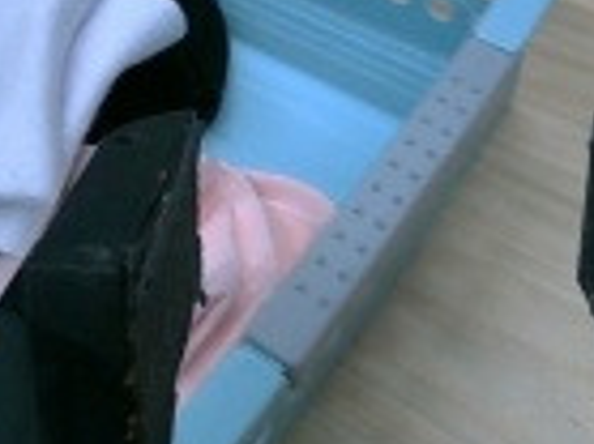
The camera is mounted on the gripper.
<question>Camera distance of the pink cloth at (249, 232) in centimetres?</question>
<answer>The pink cloth at (249, 232) lies at roughly 23.8cm from the camera.</answer>
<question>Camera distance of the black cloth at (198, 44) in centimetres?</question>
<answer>The black cloth at (198, 44) lies at roughly 27.4cm from the camera.</answer>
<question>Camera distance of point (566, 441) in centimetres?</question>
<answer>Point (566, 441) lies at roughly 22.6cm from the camera.</answer>
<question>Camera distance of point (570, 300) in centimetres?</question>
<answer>Point (570, 300) lies at roughly 24.5cm from the camera.</answer>
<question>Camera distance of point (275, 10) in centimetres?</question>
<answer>Point (275, 10) lies at roughly 30.4cm from the camera.</answer>
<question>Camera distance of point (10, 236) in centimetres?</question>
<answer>Point (10, 236) lies at roughly 22.8cm from the camera.</answer>
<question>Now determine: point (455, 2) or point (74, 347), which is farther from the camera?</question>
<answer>Comparing point (74, 347) and point (455, 2), the more distant object is point (455, 2).</answer>
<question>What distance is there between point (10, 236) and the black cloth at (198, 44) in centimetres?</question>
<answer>Taking depth into account, point (10, 236) and the black cloth at (198, 44) are 8.3cm apart.</answer>
